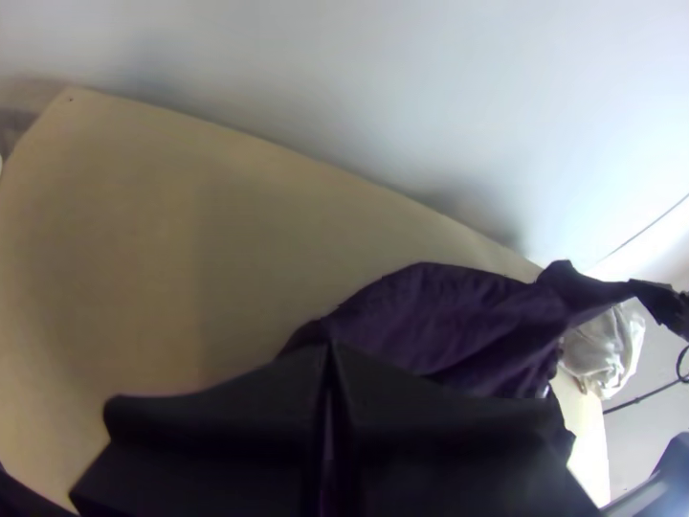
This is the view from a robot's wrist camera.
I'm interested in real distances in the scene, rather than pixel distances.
Straight-line distance, point (425, 164) to point (599, 326)? Tell me briefly. -> Around 47.7 cm.
How far is point (452, 83) located from point (448, 211)? Answer in a sentence. -> I get 33.4 cm.
Is point (84, 376) or point (421, 146) the nearer one? Answer in a sentence. -> Point (84, 376) is nearer the lens.
